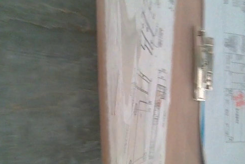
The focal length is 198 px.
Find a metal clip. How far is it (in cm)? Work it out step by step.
Pixel: (203, 64)
Edges: (203, 30), (203, 101)
Apparent size = 101 - 30 = 71 px
Actual size ~ 9.5 cm
Depth = focal length * actual size / apparent size = 198 * 9.5 / 71 = 26.5 cm
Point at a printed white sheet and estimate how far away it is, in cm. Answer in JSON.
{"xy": [142, 83], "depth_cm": 23.3}
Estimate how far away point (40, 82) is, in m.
0.226
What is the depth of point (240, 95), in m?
0.265
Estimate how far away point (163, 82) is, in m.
0.245
